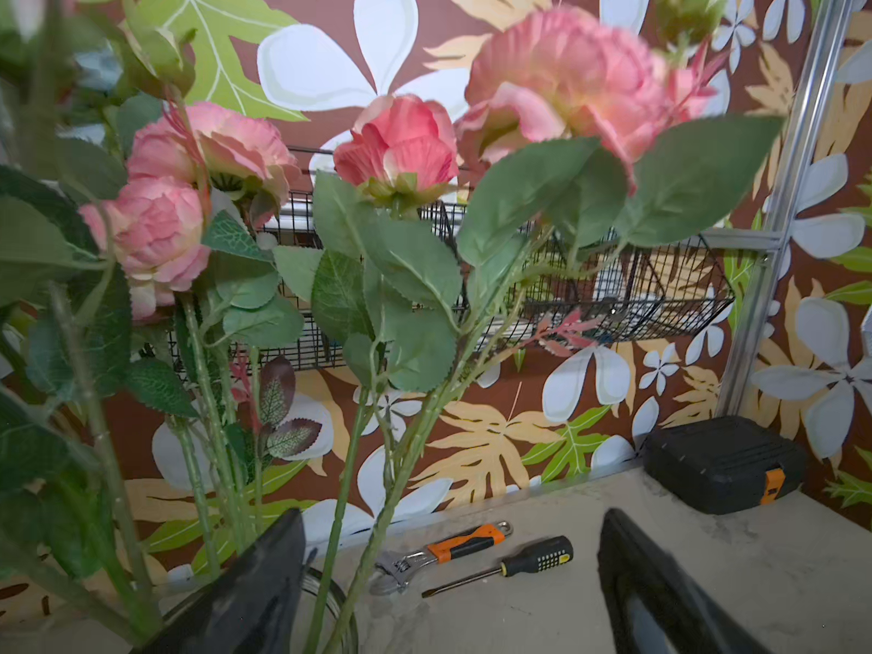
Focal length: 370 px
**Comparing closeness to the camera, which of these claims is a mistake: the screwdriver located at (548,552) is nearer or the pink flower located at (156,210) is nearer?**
the screwdriver is nearer

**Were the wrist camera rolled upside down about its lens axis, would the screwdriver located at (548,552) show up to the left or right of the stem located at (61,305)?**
left

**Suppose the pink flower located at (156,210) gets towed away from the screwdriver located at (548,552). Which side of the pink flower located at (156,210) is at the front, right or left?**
left

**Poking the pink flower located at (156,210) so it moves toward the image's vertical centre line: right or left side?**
left

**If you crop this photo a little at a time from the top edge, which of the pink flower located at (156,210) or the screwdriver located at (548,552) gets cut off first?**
the pink flower

